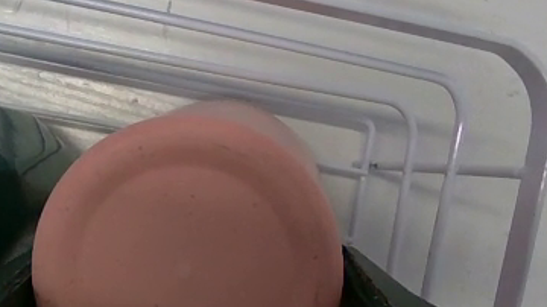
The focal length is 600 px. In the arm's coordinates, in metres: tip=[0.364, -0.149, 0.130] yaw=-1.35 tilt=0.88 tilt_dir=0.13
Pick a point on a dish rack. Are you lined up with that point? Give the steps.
Dish rack: at (96, 41)
Going straight down, the gripper lands at: (200, 256)
Gap right in the image: about -0.040 m
Gap up in the image: about 0.080 m
Image right, in the arm's axes = (cos(yaw), sin(yaw)) = (cos(-1.35), sin(-1.35)) = (0.219, -0.976)
Image up, in the arm's axes = (-sin(yaw), cos(yaw)) = (0.976, 0.219)
Move = gap right * image right + gap up * image up = -0.040 * (0.219, -0.976) + 0.080 * (0.976, 0.219) = (0.069, 0.057) m
Target = tip + move = (0.364, -0.149) + (0.069, 0.057) = (0.433, -0.092) m
Distance to move = sqrt(0.069^2 + 0.057^2) = 0.089 m
Lined up (within 0.02 m)? 0.089 >= 0.02, so no
